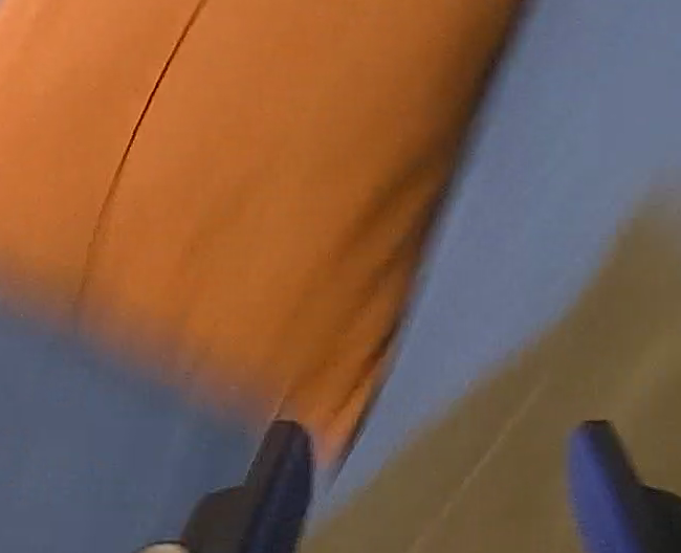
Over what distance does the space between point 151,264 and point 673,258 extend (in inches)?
11.63

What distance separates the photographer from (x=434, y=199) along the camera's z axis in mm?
398

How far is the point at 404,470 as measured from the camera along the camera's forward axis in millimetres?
333

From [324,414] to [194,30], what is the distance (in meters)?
0.255

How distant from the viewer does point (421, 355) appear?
0.378 metres

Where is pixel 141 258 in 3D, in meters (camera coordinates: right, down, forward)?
(-0.125, -0.011, 0.387)

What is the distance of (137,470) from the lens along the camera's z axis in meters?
0.504

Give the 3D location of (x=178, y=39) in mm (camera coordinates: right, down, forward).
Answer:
(-105, -147, 374)

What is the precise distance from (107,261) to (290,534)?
1.094ft

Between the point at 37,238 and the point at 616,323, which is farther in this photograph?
the point at 37,238

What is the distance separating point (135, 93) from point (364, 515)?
0.288 meters

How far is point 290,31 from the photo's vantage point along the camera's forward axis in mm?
373

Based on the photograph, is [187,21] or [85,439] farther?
[85,439]

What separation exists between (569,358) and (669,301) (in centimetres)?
5.4

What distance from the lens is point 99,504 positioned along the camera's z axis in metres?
0.497

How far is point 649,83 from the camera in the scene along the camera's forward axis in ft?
0.946

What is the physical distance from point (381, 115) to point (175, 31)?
0.143 m

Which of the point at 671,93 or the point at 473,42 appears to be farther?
the point at 473,42

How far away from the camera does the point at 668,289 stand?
0.235m

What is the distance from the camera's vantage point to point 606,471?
9.0 centimetres

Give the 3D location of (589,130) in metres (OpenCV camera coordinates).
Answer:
(0.132, -0.079, 0.317)

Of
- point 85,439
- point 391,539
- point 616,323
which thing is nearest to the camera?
point 616,323

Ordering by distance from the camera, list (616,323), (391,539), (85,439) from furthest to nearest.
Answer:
(85,439)
(391,539)
(616,323)
